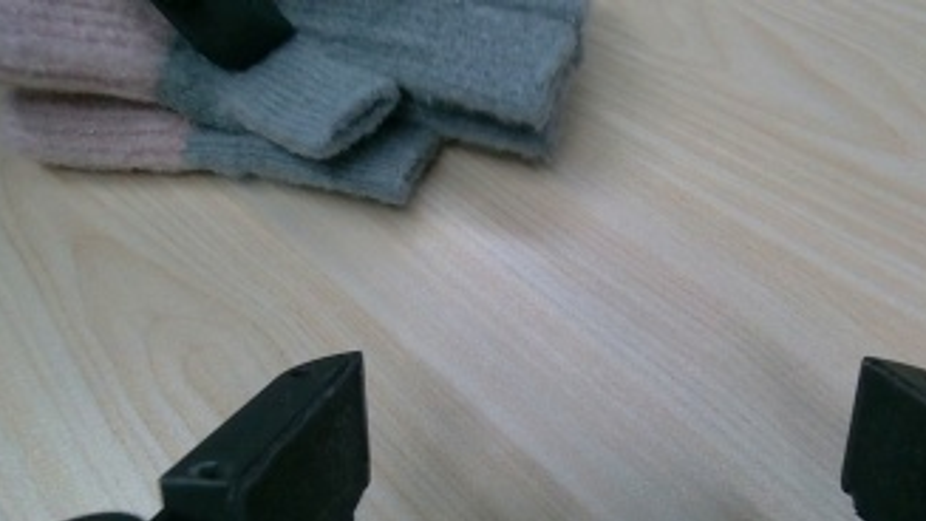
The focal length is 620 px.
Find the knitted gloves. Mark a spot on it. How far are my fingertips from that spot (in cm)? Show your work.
Where the fingertips would meet: at (594, 375), depth ≈ 11.2 cm
Knitted gloves: at (414, 72), depth ≈ 15.4 cm
Ahead = object depth - fingertip depth = 15.4 - 11.2 = 4.2 cm
Right of the fingertips ≈ -4.2 cm
Down from the fingertips ≈ -7.4 cm
Distance = √(ahead² + right² + down²) = √(4.2² + (-4.2)² + (-7.4)²) = 9.5 cm
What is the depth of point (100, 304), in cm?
15.1
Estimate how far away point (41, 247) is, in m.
0.160
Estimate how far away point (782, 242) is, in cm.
15.4
